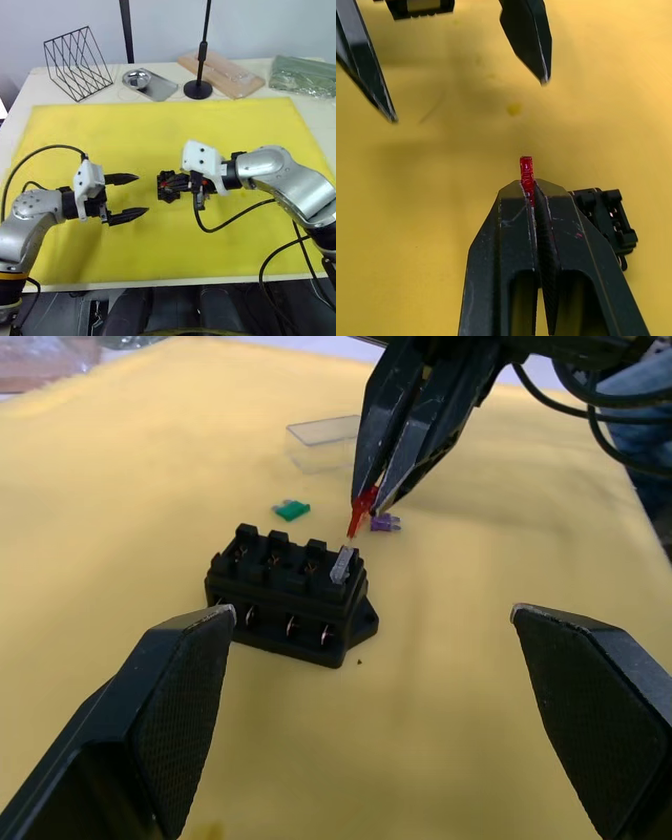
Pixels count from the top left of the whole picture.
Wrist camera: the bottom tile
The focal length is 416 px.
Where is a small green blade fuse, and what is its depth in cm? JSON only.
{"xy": [291, 508], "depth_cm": 25.2}
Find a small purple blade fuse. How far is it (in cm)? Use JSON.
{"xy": [387, 525], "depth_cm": 24.3}
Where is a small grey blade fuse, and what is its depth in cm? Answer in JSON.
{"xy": [342, 562], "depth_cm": 16.5}
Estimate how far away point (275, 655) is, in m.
0.174
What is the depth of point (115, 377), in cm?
41.8
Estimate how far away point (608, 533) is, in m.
0.249
